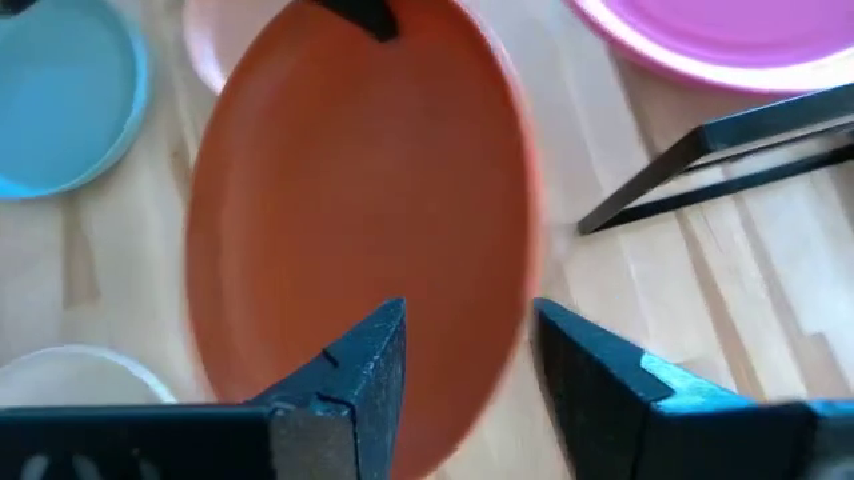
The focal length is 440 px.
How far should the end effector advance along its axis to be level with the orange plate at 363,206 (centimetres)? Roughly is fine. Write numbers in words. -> eight centimetres
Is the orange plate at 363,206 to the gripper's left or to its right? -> left
